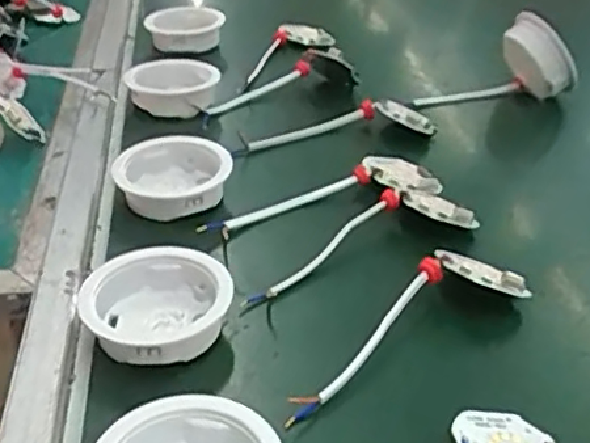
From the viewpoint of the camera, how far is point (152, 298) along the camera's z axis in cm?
39.3

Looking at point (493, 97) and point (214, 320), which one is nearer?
point (214, 320)

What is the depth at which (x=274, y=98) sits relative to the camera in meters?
0.624

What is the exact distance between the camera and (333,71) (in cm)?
63.4

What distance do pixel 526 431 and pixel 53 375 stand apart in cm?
20.9

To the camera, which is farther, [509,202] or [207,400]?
[509,202]

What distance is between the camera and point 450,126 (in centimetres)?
79.9

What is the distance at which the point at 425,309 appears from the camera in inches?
15.54

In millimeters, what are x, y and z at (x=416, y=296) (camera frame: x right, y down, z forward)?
(63, 39, 397)

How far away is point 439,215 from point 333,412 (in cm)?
16.5

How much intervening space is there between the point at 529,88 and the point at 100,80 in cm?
37.5

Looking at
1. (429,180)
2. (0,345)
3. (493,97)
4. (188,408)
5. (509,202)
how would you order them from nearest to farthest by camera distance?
(188,408) → (0,345) → (429,180) → (493,97) → (509,202)

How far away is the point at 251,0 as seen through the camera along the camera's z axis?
903 mm

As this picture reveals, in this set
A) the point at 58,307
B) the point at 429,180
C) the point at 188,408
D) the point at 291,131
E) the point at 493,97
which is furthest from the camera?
the point at 493,97

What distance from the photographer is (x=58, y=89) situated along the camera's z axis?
0.616 metres

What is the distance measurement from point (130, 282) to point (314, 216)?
0.471 feet

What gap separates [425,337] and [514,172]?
537 millimetres

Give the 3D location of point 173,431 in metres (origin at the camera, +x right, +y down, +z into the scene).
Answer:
(-0.049, 0.085, 0.305)

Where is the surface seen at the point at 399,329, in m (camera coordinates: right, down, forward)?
(0.052, 0.054, 0.382)

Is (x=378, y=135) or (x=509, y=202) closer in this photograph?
(x=378, y=135)

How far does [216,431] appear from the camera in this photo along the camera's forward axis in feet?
1.003

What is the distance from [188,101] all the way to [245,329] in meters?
0.247

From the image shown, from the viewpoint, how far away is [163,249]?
1.283ft
